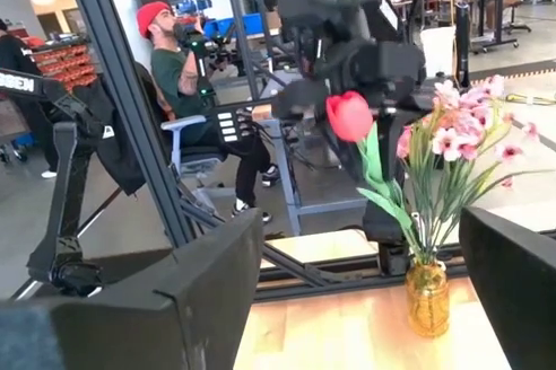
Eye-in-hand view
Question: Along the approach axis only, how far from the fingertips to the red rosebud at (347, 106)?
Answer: 26 cm.

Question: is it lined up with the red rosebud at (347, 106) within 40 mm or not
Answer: Yes.

